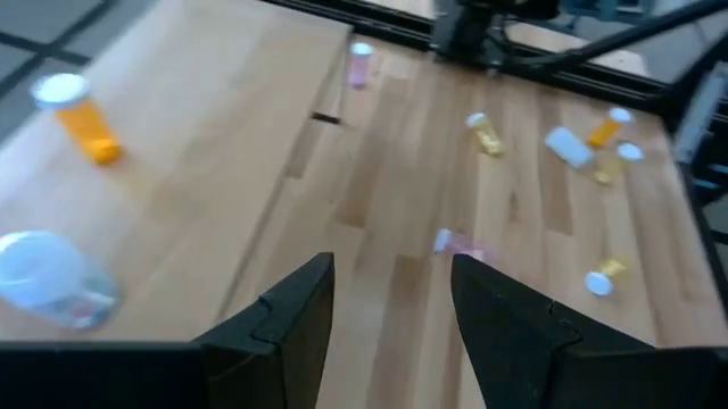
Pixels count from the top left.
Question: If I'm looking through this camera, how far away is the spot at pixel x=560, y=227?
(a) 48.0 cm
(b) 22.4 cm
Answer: (a)

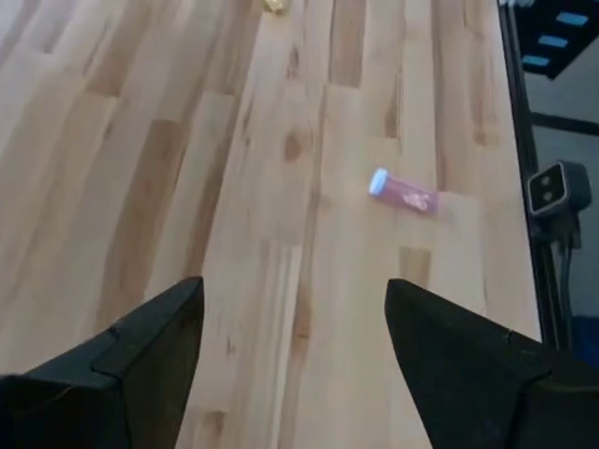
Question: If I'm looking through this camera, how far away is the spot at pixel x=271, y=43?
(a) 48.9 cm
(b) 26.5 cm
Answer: (a)

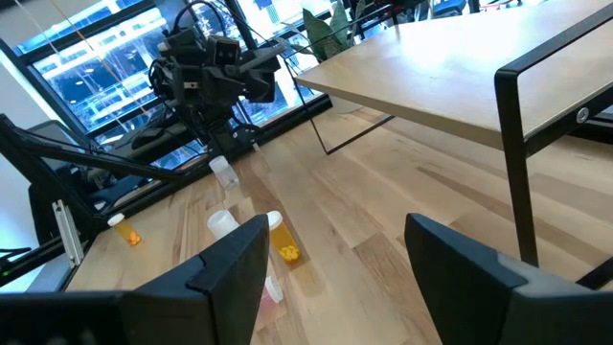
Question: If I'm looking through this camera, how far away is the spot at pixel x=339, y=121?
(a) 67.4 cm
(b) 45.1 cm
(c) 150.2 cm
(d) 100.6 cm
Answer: (a)

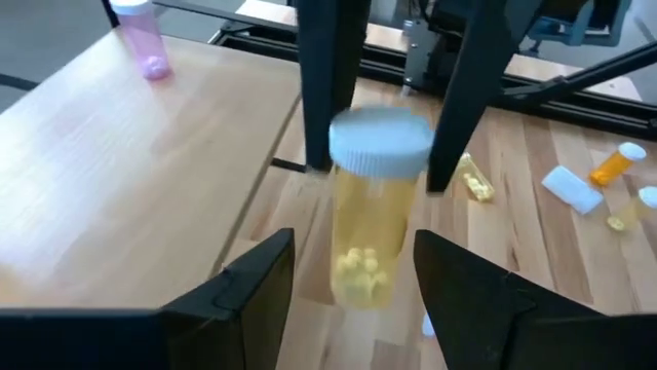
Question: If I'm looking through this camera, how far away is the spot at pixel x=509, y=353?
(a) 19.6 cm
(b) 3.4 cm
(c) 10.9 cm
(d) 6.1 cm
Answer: (d)

